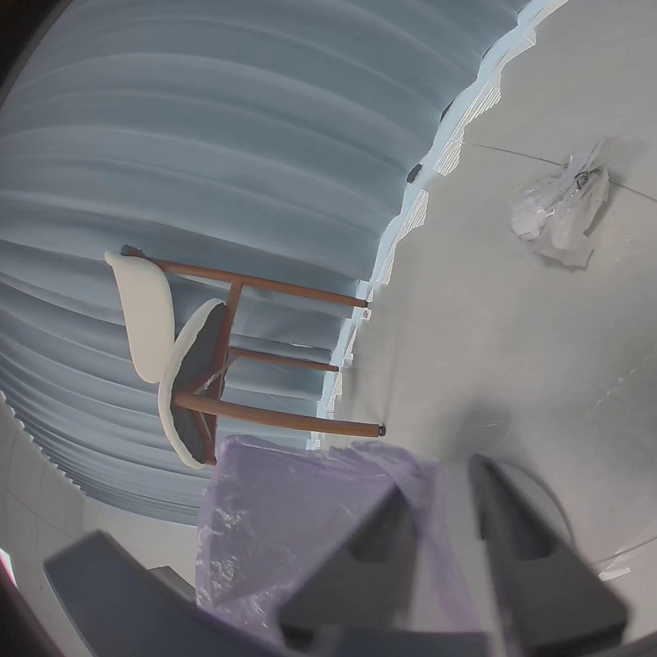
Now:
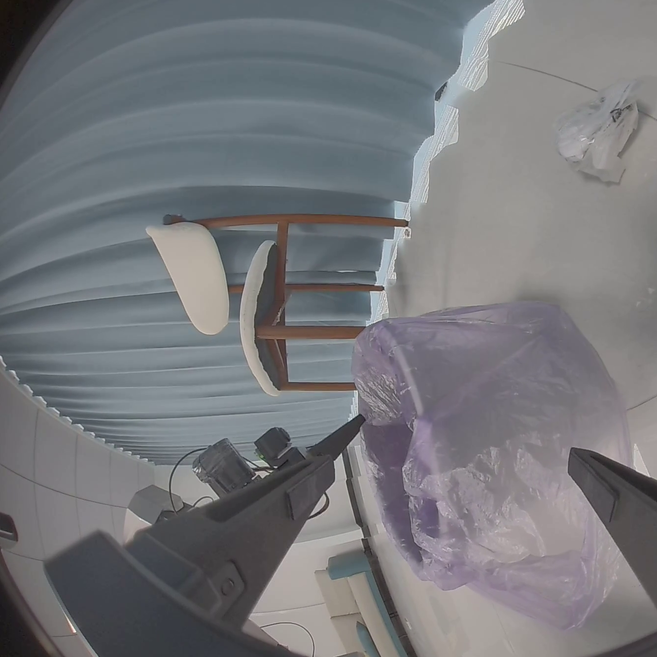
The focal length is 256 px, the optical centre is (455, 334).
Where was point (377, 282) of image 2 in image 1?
[331, 361]
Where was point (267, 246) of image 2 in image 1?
[211, 305]
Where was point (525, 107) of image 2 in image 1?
[487, 188]
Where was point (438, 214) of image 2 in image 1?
[395, 298]
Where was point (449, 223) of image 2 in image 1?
[402, 308]
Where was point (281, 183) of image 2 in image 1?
[241, 241]
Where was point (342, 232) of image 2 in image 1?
[298, 304]
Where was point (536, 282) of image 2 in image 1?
[484, 386]
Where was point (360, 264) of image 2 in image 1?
[315, 341]
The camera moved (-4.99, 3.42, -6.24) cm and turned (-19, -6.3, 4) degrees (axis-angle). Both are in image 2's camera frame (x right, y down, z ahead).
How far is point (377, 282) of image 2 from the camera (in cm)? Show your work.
Match in image 1: (331, 361)
Lens distortion: too large to triangulate
Depth: about 102.5 cm
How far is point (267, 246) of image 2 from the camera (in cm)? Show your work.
Match in image 1: (211, 305)
Lens distortion: too large to triangulate
Depth: about 52.3 cm
